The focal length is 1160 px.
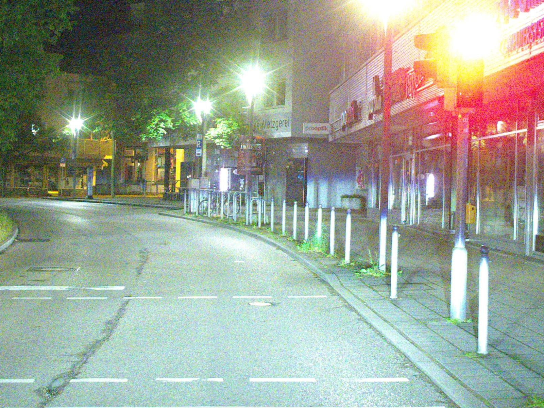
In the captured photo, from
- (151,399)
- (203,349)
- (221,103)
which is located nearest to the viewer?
(151,399)

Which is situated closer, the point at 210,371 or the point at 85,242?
the point at 210,371

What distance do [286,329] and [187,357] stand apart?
7.02ft

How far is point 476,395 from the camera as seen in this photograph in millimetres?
8322

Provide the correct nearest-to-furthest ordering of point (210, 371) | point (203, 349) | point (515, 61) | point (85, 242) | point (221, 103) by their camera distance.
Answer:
point (210, 371), point (203, 349), point (515, 61), point (85, 242), point (221, 103)

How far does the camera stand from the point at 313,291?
625 inches

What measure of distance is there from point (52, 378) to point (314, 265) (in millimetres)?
11494

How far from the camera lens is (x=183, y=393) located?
832 cm

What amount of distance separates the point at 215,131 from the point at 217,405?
48.2 meters

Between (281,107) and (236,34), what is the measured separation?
17.0 feet

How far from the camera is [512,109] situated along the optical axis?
89.3 feet

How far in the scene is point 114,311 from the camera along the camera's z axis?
44.1 feet

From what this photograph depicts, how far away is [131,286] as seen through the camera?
16.6 metres

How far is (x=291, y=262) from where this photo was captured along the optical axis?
20824 mm

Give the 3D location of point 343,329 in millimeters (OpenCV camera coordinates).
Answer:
(733, 1276, 11917)

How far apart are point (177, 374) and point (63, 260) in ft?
40.5

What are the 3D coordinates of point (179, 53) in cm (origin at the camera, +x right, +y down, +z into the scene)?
(-425, -682, 5308)

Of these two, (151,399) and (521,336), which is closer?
(151,399)

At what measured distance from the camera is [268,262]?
20.9m

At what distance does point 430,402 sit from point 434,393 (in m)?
0.37

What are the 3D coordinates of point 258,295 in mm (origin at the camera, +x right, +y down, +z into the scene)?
(-182, 1194, 15242)

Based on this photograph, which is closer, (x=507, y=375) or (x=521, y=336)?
(x=507, y=375)

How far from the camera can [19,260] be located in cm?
2145
